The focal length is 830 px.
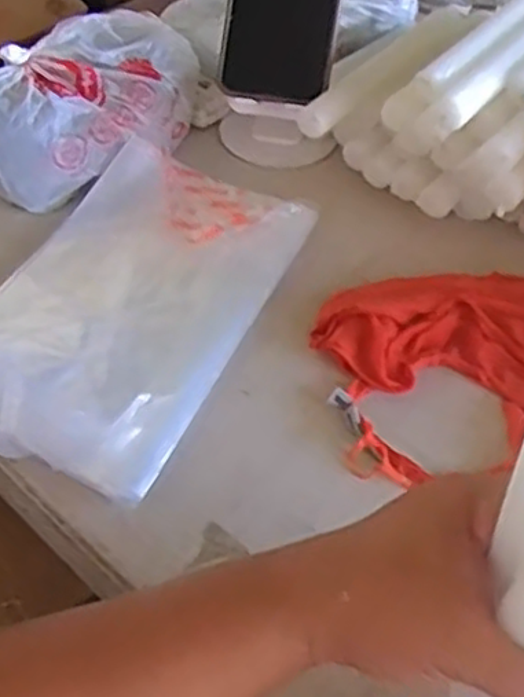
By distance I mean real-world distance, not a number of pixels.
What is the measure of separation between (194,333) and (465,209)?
0.222m

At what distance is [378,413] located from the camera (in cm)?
49.0

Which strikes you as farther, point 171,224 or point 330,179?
point 330,179

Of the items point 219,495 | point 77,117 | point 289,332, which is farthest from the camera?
point 77,117

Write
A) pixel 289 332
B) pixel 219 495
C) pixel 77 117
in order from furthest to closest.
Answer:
pixel 77 117 → pixel 289 332 → pixel 219 495

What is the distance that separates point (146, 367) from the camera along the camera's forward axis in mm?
491

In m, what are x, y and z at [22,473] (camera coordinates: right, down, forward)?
(-0.135, 0.070, 0.465)

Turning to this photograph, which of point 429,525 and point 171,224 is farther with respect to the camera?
point 171,224

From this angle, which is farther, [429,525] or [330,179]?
[330,179]

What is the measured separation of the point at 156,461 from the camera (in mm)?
461

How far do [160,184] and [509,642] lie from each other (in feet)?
1.289

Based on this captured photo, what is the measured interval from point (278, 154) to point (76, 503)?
368 millimetres

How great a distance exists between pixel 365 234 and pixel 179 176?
142 mm

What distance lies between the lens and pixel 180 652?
1.017ft

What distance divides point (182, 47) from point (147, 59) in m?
0.039

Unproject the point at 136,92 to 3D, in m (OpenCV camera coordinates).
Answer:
(-0.094, -0.194, 0.607)

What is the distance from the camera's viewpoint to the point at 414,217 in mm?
620

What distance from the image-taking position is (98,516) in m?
0.439

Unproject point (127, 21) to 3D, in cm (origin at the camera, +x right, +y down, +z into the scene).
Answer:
(-10.7, -26.1, 63.4)

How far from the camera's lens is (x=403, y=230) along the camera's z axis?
615 mm

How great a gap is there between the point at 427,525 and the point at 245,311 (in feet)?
0.819

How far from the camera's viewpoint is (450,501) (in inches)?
12.38

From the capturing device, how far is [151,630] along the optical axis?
316 mm
